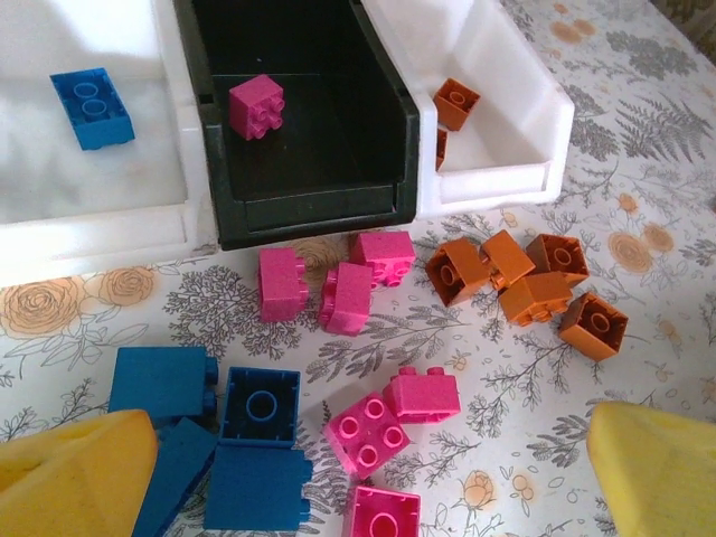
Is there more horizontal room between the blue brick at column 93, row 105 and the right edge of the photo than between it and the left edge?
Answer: Yes.
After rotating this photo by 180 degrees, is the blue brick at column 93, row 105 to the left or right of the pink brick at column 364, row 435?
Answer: Right.
